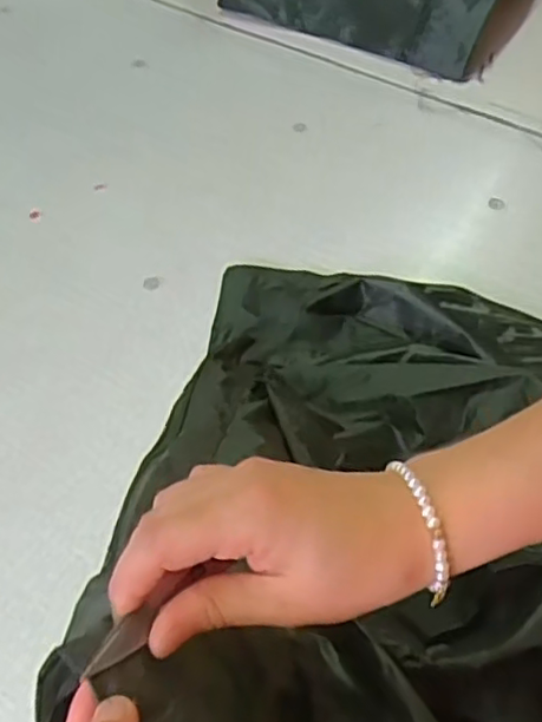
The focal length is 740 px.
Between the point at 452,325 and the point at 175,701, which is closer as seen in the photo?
the point at 175,701

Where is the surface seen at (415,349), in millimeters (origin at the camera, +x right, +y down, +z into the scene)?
(113, -9, 571)

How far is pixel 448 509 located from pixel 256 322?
1.178 ft

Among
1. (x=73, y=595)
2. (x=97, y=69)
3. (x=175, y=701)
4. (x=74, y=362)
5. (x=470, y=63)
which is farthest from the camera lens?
(x=97, y=69)

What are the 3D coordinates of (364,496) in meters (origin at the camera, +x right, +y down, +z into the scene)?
(0.037, 0.053, 0.290)

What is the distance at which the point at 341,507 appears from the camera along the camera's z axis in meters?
0.28

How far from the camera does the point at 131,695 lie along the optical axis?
0.26 meters

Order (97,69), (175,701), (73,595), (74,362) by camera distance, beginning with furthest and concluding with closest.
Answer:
(97,69), (74,362), (73,595), (175,701)

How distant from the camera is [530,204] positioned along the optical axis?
0.67 m

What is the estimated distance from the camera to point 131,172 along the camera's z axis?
762mm

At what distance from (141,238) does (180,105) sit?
200mm

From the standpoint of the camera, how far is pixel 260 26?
0.88 metres

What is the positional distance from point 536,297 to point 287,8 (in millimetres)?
488

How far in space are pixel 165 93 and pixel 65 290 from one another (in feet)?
0.93

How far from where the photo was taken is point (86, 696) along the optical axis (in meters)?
0.26

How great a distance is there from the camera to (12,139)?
31.80 inches

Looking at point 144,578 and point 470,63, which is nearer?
point 144,578

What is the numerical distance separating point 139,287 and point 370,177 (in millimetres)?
250

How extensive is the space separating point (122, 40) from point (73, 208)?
26.9 centimetres

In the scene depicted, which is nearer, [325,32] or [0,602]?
[0,602]

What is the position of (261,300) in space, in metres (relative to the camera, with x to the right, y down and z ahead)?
(-0.007, -0.052, 0.639)

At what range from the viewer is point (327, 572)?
273mm

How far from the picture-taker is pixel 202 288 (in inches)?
26.09
